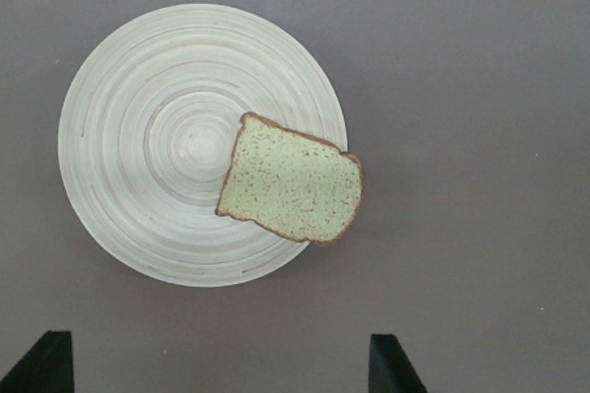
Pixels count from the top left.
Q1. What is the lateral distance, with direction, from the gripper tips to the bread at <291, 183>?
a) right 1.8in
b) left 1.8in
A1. a

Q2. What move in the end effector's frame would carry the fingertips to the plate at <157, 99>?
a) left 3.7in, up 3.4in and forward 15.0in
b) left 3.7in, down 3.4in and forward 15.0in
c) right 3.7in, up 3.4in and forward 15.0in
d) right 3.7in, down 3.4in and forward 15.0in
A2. a

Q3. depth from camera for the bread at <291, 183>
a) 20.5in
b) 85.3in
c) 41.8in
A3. a

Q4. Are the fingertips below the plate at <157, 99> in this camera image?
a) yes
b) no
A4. a

